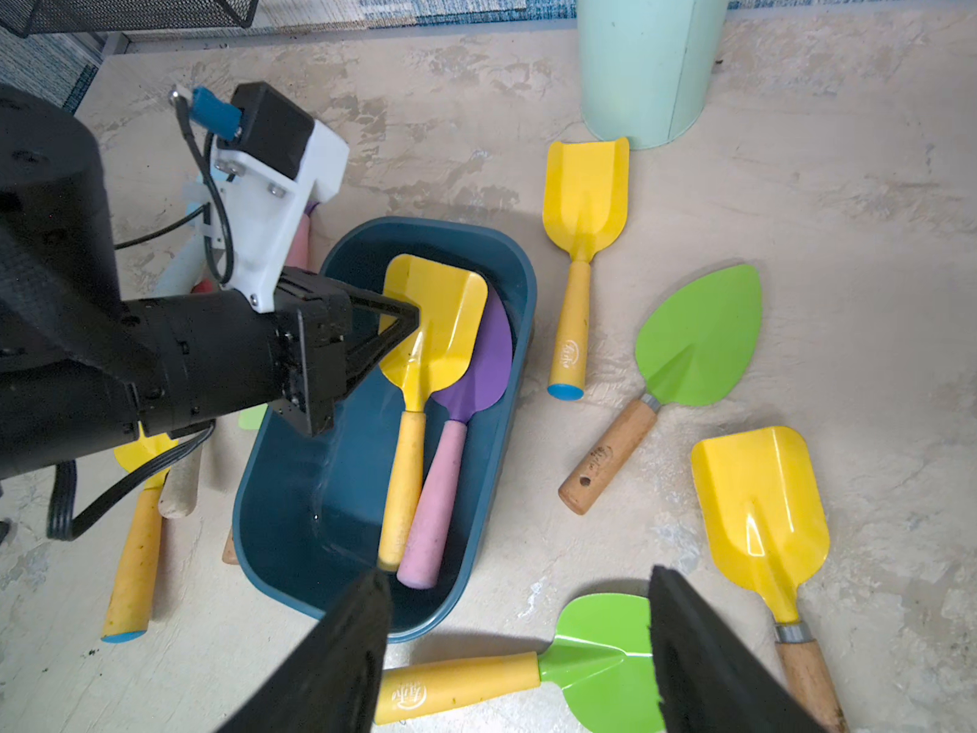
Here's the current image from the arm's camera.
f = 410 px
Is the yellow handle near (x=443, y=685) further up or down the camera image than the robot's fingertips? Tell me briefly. The yellow handle near (x=443, y=685) is further down in the camera image.
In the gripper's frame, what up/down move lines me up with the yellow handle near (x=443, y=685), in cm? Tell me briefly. Shift 18.8cm down.
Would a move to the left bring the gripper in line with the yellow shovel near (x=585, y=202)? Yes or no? No.
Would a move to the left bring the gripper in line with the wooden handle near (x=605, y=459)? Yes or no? No.
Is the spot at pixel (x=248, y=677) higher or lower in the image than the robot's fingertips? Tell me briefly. The spot at pixel (x=248, y=677) is lower in the image.
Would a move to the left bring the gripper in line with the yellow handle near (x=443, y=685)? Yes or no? Yes.
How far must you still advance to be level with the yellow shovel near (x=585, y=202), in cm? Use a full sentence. For the fingertips to be even with the yellow shovel near (x=585, y=202), the arm must advance 30.1cm.
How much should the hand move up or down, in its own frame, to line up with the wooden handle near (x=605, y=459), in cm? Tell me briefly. Shift 8.3cm down.
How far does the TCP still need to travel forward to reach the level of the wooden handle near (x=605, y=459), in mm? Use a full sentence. Ignoring sideways offset, the wooden handle near (x=605, y=459) is ahead of the fingertips along the approach axis by 151mm.
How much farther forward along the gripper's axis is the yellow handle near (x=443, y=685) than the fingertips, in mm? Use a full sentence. The approach depth from the fingertips to the yellow handle near (x=443, y=685) is about 80mm.
